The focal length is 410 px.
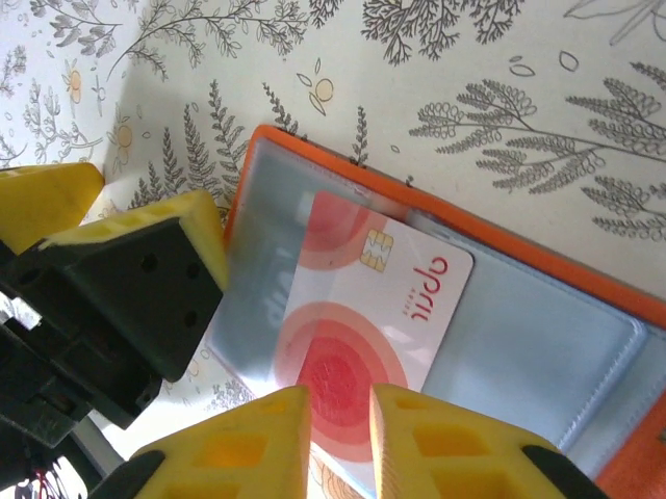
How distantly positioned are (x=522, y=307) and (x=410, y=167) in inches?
2.01

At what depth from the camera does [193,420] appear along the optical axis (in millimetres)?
206

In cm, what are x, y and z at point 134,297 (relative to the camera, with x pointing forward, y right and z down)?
(12.2, -6.1, 1.5)

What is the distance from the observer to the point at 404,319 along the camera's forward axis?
0.13 meters

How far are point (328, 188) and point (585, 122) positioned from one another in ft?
0.25

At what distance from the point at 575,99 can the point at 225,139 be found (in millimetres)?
124

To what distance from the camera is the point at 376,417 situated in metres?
0.08

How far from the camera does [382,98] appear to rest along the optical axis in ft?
0.41

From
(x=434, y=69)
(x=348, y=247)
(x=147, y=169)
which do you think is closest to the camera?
(x=434, y=69)

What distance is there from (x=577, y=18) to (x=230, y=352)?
0.548ft

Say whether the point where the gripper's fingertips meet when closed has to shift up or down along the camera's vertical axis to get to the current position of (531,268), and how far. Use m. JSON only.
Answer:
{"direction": "up", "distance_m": 0.030}

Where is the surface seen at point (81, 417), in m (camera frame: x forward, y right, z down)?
(0.140, -0.089, 0.059)

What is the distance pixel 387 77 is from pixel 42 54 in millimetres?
239

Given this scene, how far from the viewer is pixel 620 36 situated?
91 mm

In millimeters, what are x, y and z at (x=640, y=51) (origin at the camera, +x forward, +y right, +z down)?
(89, 68, -44)

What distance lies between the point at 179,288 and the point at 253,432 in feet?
0.26

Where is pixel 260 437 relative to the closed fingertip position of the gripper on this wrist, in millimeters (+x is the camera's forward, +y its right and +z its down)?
(-23, -14, -3)

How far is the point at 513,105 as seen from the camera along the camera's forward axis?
0.10m

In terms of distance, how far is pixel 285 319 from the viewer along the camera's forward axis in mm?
155

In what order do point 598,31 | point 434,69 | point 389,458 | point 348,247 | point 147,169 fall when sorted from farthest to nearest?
point 147,169 → point 348,247 → point 434,69 → point 598,31 → point 389,458

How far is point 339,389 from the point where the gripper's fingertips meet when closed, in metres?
0.05

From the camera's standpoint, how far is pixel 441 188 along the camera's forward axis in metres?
0.12

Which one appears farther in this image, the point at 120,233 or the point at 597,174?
the point at 120,233

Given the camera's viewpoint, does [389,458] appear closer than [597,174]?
Yes

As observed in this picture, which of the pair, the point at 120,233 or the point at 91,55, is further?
the point at 91,55

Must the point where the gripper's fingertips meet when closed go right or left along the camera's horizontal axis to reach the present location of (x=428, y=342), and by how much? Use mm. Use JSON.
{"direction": "right", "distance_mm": 27}

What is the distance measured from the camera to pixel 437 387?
0.400 feet
